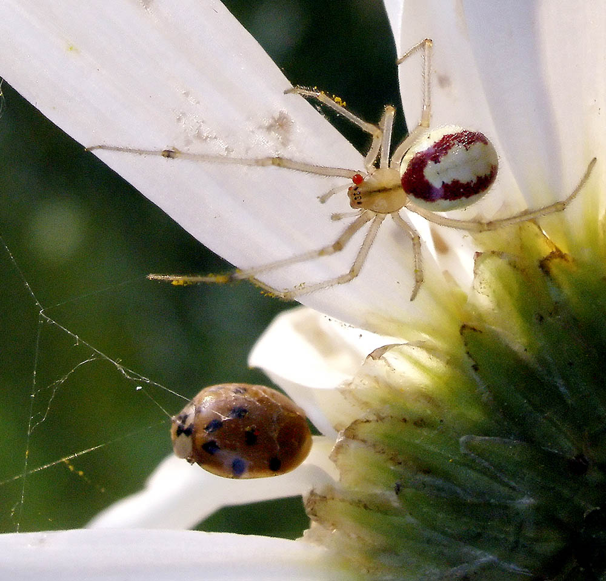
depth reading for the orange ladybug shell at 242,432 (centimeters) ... 6.5
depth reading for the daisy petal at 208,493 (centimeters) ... 7.6
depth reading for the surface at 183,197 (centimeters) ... 6.5
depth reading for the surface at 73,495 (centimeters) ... 9.3
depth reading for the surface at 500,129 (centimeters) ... 6.7
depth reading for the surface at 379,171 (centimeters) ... 8.4
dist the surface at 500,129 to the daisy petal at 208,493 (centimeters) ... 2.4
